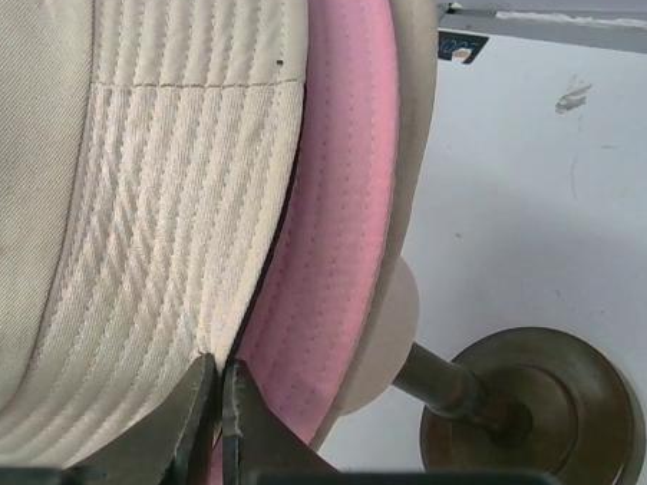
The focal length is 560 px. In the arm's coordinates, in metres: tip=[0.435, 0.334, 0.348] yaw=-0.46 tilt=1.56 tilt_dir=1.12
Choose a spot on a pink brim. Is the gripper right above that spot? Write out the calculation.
Pink brim: at (300, 337)
Spot straight below the gripper: (297, 408)
Offset right in the image ≈ 0.010 m
Offset up in the image ≈ 0.016 m
Image right, in the arm's axes = (cos(yaw), sin(yaw)) = (cos(-0.46), sin(-0.46)) = (0.896, -0.444)
Image up, in the arm's axes = (-sin(yaw), cos(yaw)) = (0.444, 0.896)
Move = offset right * image right + offset up * image up = 0.010 * (0.896, -0.444) + 0.016 * (0.444, 0.896) = (0.016, 0.010) m
Target = tip + move = (0.435, 0.334) + (0.016, 0.010) = (0.451, 0.344) m
Distance to move = sqrt(0.016^2 + 0.010^2) = 0.019 m
Lined up (within 0.02 m)? 0.019 < 0.02, so yes
